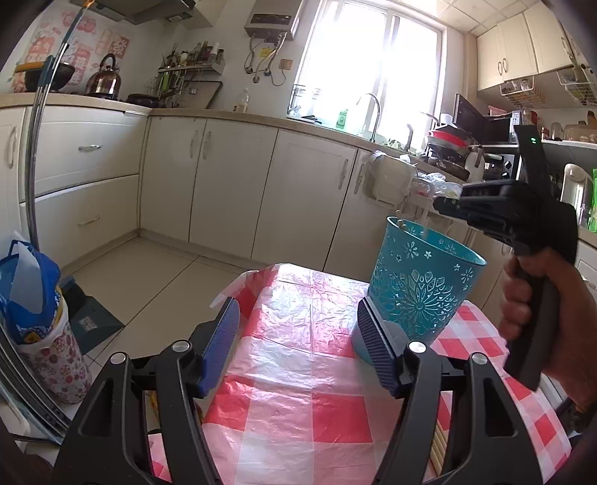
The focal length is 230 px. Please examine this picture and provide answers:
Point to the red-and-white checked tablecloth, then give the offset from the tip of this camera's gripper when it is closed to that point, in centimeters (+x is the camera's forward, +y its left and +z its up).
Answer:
(299, 388), offset (5.8, -0.3, -10.4)

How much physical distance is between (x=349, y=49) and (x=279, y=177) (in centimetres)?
130.2

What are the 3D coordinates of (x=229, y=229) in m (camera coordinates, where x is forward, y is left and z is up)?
(1.140, 0.343, 0.068)

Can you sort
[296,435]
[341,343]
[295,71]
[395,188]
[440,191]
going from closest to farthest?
[296,435], [341,343], [440,191], [395,188], [295,71]

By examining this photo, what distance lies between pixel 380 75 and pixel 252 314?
1.84 metres

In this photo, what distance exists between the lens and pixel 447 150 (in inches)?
43.14

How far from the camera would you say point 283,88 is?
1340 mm

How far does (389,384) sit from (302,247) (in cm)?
107.1

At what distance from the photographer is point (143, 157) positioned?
1019 millimetres

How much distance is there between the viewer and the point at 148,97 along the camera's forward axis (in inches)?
40.17

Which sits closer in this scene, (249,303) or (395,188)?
(249,303)

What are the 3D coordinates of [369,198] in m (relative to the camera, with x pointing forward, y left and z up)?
(1.022, -0.339, 0.206)

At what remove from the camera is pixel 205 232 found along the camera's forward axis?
1156 millimetres

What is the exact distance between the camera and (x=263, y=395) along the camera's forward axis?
0.17m

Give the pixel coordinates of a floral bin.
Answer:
(61, 363)

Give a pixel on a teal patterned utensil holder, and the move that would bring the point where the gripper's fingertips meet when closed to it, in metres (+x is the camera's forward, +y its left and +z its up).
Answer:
(421,290), offset (0.057, -0.115, -0.010)

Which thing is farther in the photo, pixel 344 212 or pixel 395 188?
pixel 344 212

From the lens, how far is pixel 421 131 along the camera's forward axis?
142.3 centimetres

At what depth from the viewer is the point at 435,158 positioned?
1.01 m

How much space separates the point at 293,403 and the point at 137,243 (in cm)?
134.9
